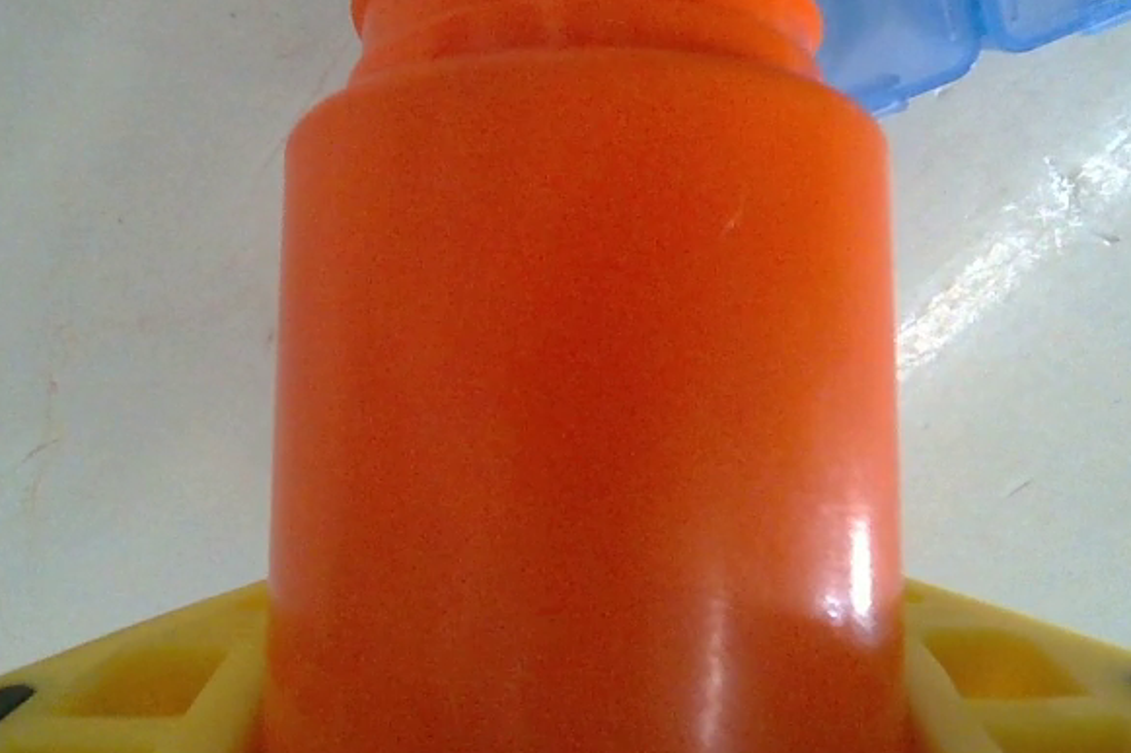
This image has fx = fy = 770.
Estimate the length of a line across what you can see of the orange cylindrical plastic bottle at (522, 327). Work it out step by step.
Real size ≈ 5.3 cm
Edges: (281, 327), (892, 327)
Apparent size = 892 - 281 = 611 px
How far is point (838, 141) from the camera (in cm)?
6.2
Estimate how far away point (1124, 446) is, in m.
0.13
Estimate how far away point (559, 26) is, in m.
0.06
